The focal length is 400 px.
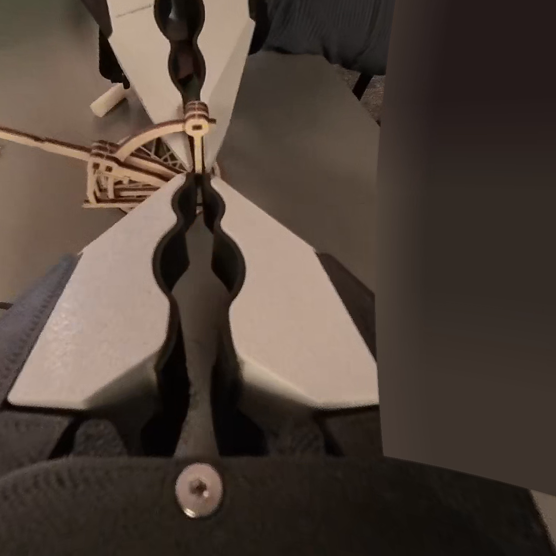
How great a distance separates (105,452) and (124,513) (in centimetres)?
1.0

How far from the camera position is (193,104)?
0.420ft

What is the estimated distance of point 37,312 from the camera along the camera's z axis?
74mm

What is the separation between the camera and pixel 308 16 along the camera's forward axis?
10.73 inches

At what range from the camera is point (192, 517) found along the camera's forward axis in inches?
2.03

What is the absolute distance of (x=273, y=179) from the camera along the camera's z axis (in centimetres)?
23.2

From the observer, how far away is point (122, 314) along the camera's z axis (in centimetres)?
7.7

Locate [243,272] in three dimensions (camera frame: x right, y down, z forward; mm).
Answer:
(-9, -2, 93)

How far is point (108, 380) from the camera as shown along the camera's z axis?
0.066 metres

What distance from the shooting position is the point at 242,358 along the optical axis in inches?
2.93

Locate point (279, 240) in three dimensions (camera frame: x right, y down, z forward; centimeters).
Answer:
(-0.1, -1.0, 10.2)

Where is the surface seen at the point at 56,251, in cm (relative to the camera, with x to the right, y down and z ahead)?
(-10.5, -1.3, 17.2)

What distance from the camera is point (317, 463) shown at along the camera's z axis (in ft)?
0.193

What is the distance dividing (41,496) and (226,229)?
70 mm
